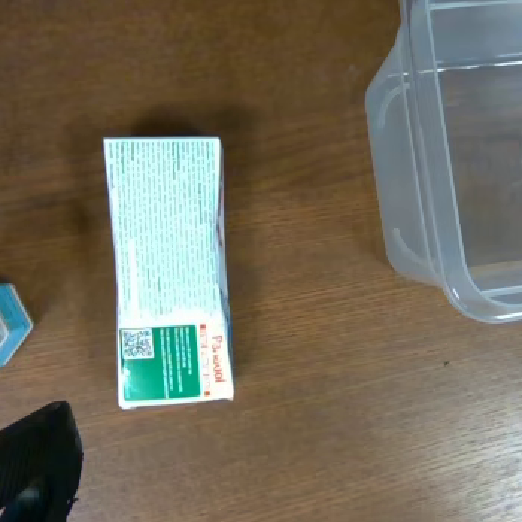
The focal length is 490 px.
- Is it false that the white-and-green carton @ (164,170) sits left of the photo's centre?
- no
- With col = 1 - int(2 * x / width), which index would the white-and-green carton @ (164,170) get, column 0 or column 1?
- column 1
